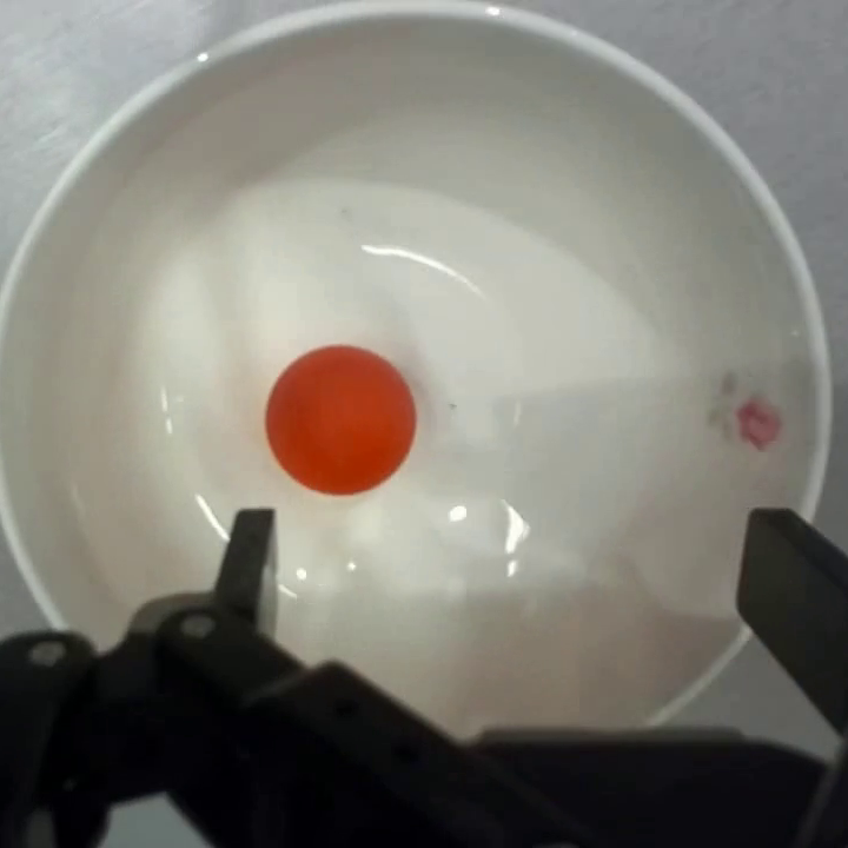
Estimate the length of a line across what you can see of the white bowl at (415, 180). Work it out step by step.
Physical span ≈ 16.9 cm
Edge pixels: (18, 255), (824, 455)
Span in the image = sqrt((824 - 18)^2 + (455 - 255)^2) = 830 px
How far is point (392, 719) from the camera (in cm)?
9.1
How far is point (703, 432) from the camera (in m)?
0.21
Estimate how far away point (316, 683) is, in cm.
9.6
